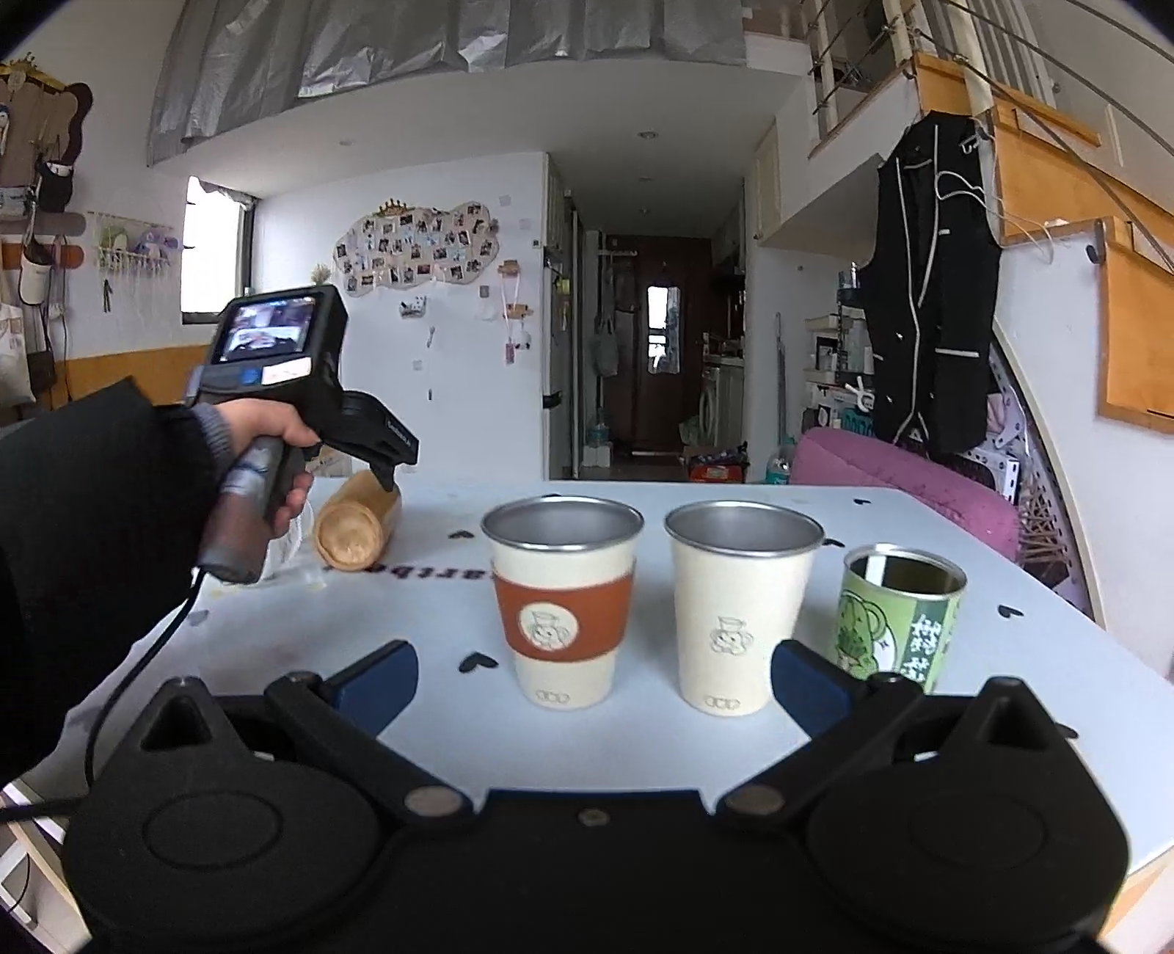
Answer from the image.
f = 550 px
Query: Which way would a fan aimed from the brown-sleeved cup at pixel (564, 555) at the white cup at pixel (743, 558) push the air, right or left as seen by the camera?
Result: right
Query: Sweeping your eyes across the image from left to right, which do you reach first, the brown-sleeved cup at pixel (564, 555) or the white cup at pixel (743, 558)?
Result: the brown-sleeved cup
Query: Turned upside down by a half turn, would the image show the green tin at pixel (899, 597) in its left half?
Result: yes
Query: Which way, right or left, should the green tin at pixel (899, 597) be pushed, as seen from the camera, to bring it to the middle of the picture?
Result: left
